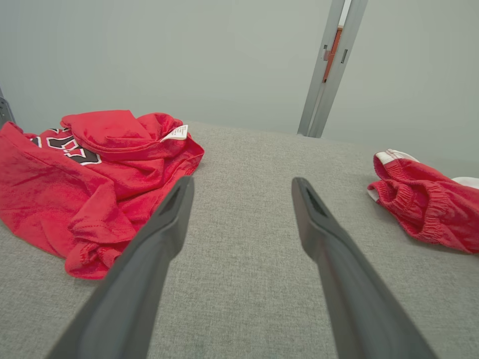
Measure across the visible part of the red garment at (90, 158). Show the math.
Real span ≈ 16.6 cm
Edge pixels: (22, 238), (130, 112)
Span in the image = √((130 - 22)² + (238 - 112)²) = 166 px
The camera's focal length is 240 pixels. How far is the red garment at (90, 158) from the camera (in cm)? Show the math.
Depth = focal length · real span / span in the image = 240 · 16.6 / 166 = 24.0 cm
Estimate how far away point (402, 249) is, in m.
0.24
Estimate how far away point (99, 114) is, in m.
0.29
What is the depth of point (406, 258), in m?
0.23
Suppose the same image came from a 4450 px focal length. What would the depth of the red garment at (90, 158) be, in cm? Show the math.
Depth = focal length · real span / span in the image = 4450 · 16.6 / 166 = 445.0 cm
